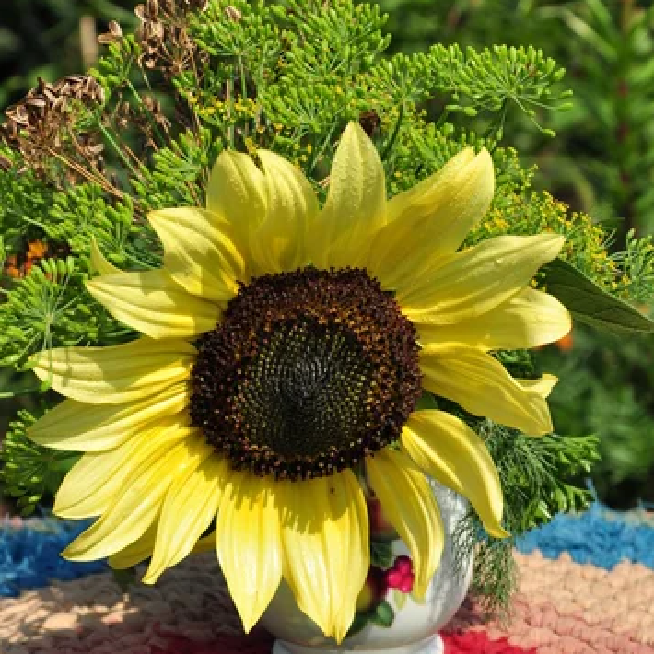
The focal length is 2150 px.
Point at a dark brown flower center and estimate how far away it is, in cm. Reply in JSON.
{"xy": [306, 374], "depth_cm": 66.6}
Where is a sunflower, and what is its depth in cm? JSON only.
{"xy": [301, 378], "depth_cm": 66.5}
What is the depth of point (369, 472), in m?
0.687
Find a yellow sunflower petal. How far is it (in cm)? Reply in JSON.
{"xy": [325, 548], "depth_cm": 68.2}
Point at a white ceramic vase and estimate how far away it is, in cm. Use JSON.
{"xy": [378, 618], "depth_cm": 71.5}
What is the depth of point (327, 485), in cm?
68.9
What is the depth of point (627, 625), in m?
0.801
